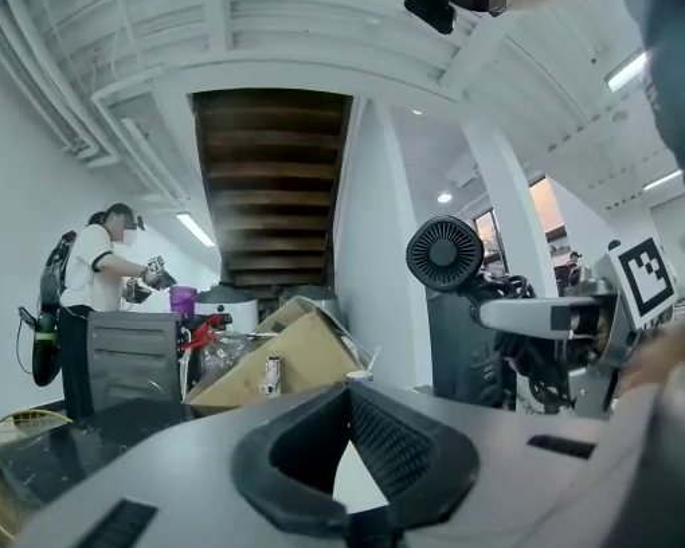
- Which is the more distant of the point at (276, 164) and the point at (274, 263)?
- The point at (274, 263).
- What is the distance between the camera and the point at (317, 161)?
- Around 175 centimeters.
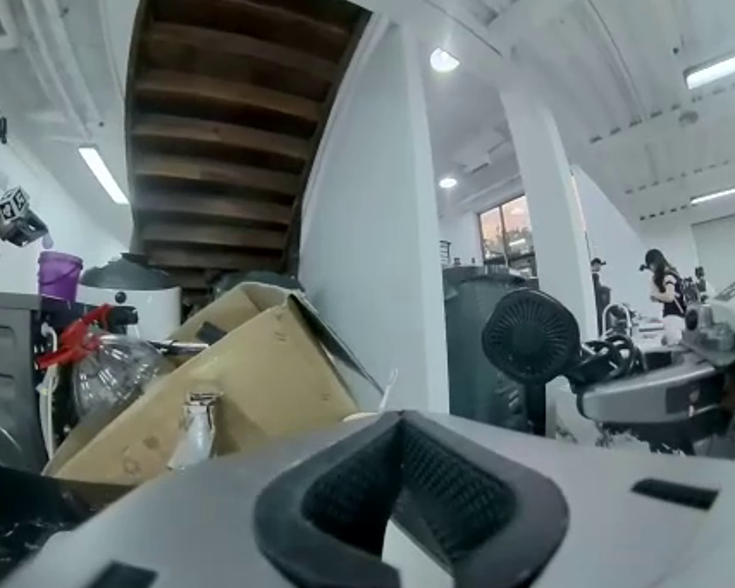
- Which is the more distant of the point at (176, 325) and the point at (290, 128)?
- The point at (290, 128).
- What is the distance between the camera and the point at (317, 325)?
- Around 39 centimeters.
